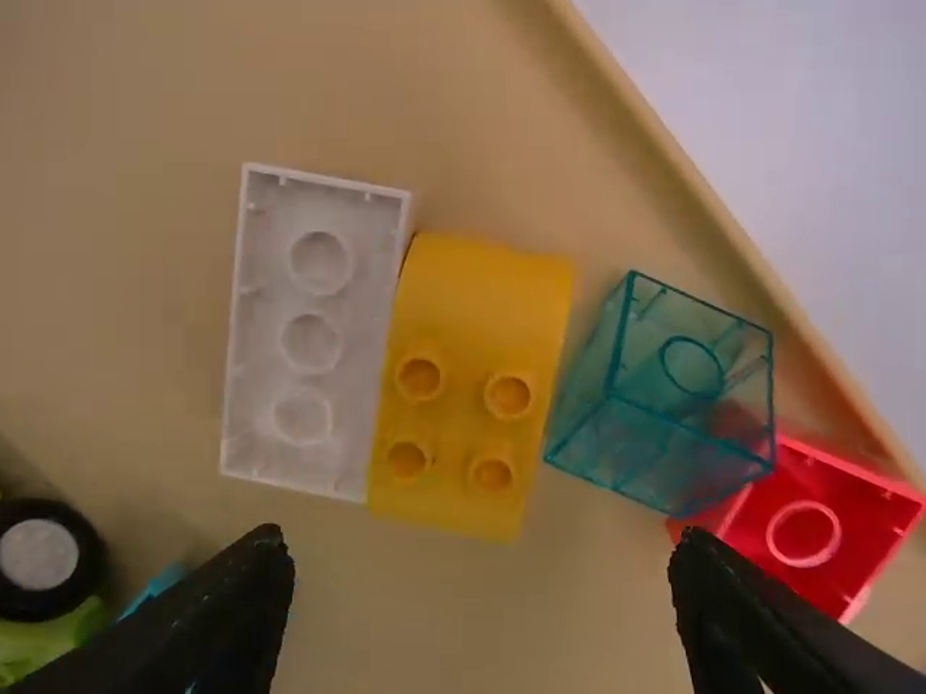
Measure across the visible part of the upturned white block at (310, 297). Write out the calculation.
True size ≈ 6.4 cm
Edges: (279, 484), (331, 177)
Size in pixels = sqrt((331 - 279)^2 + (484 - 177)^2) = 311 px
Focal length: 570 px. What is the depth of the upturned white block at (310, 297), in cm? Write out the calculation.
Distance = focal length * true size / size in pixels = 570 * 6.4 / 311 = 11.7 cm
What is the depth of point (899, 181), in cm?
10.9
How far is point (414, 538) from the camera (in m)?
0.14
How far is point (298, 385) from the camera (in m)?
0.11
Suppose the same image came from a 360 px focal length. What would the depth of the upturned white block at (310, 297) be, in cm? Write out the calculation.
Distance = focal length * true size / size in pixels = 360 * 6.4 / 311 = 7.4 cm
